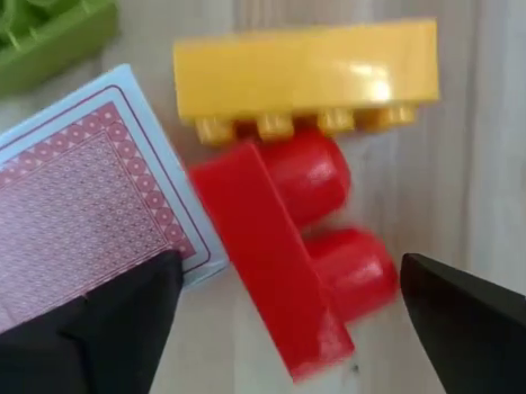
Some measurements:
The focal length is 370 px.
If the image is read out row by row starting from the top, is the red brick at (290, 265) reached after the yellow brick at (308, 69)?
yes

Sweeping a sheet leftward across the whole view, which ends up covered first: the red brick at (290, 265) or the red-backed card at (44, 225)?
the red brick

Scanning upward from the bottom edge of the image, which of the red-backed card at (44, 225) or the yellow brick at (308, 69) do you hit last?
the yellow brick

